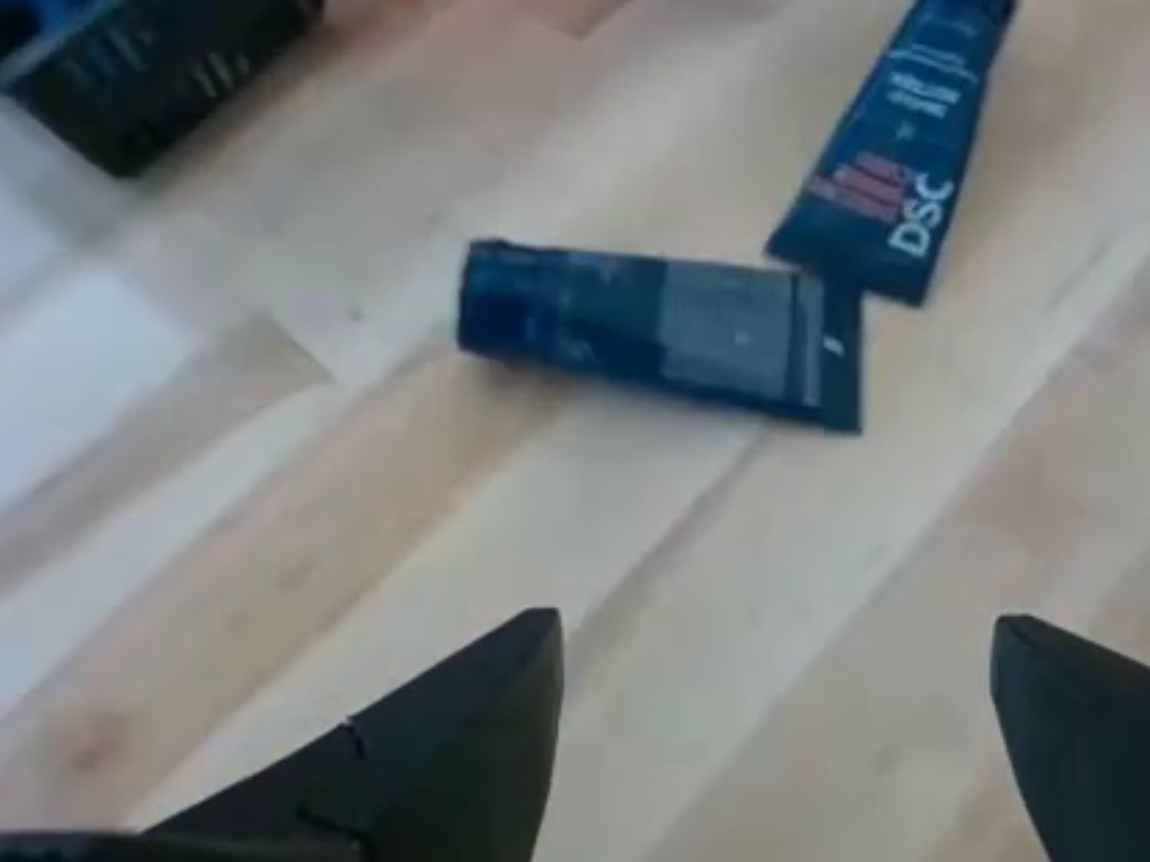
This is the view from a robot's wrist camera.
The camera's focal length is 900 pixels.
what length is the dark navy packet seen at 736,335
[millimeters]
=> 100 millimeters
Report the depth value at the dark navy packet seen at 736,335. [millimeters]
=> 220 millimeters
